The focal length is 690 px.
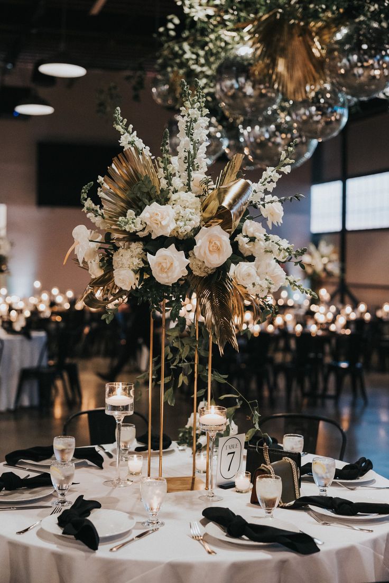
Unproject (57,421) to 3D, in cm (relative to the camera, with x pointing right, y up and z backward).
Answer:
(-140, -133, -707)

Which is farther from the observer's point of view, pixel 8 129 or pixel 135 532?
pixel 8 129

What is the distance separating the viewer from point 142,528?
2.01 metres

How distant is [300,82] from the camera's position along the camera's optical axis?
12.6 feet

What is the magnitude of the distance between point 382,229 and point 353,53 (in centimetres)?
1075

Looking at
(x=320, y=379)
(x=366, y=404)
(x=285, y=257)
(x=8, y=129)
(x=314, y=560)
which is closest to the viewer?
(x=314, y=560)

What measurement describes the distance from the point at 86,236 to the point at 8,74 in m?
12.9

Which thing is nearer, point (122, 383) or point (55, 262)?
point (122, 383)

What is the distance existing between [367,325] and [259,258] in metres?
10.5

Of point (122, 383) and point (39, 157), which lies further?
point (39, 157)

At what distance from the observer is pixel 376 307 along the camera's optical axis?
45.3 ft

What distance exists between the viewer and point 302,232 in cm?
1716

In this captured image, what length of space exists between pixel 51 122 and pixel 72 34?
4105 mm

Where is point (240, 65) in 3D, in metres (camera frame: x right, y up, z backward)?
(0.25, 1.24, -3.79)

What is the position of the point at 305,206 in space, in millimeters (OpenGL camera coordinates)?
(2725, 2100, -17062)

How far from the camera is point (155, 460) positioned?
275cm

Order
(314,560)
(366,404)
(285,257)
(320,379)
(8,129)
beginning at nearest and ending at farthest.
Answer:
(314,560) → (285,257) → (366,404) → (320,379) → (8,129)

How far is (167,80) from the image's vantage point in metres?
5.12

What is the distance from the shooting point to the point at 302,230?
17.2 metres

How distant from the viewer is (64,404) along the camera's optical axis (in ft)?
26.2

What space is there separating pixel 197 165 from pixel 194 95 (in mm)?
223

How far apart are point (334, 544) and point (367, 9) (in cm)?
312

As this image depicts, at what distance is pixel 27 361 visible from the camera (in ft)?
25.8
